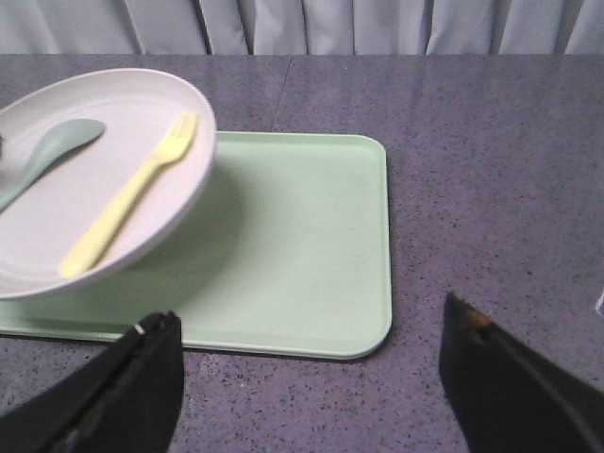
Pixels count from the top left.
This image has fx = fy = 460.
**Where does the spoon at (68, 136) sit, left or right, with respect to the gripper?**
Left, no doubt.

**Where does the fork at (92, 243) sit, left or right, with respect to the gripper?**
Left, no doubt.

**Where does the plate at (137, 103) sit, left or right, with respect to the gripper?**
Left, no doubt.

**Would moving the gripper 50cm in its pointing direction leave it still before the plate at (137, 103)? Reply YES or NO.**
NO

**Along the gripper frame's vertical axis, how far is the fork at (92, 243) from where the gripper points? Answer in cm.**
Move 6.2cm down.

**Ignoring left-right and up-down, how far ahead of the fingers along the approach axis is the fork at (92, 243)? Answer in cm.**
20.1cm or so.

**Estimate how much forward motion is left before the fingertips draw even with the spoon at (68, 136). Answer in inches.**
12.0in from the fingertips.

